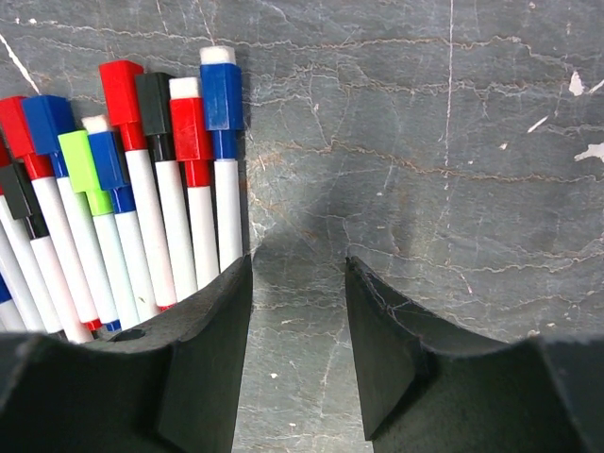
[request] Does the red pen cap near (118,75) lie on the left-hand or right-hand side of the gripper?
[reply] left
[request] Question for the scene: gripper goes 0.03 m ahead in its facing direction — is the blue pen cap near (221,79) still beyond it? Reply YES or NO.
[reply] YES
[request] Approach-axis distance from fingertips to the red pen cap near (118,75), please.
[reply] 0.052 m
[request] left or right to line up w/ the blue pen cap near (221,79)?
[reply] left
